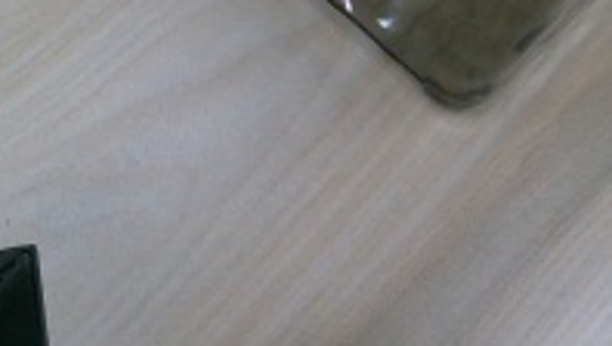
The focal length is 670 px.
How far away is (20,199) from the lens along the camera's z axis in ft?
0.520

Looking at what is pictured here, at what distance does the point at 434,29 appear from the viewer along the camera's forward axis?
15.5cm

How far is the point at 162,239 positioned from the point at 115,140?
28 mm

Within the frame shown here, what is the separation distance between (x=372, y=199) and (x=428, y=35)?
0.041 metres

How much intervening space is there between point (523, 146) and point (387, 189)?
0.038 m

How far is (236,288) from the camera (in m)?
0.155

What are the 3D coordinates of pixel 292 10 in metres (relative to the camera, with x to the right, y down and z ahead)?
(-0.004, -0.042, 0.182)

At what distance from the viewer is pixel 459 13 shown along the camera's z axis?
14.5 centimetres

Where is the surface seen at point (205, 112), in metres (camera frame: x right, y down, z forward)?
(-0.025, -0.015, 0.170)

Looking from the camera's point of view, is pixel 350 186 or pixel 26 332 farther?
pixel 350 186

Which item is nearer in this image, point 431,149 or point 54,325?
point 54,325

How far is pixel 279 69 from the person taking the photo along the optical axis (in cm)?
17.6

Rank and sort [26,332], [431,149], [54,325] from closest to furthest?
[26,332]
[54,325]
[431,149]

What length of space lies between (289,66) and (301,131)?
0.060ft

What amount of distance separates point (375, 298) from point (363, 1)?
7.2 centimetres

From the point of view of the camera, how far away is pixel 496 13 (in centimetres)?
13.8

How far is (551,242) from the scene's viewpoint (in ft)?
0.542

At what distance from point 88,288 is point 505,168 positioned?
0.348 ft

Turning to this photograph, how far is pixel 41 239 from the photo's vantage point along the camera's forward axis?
0.511 ft

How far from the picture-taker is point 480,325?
15.7 centimetres

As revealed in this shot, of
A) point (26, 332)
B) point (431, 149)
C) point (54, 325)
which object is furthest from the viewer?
point (431, 149)

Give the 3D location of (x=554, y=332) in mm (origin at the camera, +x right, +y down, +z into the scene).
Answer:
(60, 38, 157)
